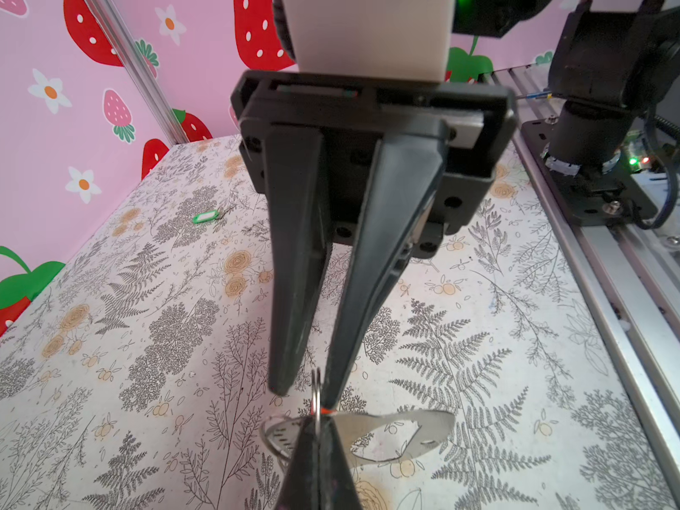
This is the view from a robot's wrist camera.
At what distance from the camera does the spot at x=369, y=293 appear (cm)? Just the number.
8.6
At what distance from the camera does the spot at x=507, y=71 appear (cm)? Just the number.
58.7
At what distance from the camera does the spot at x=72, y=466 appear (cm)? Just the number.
23.9
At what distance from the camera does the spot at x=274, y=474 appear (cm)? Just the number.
21.3
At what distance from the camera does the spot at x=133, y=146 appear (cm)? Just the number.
63.3
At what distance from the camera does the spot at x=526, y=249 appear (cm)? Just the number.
31.3
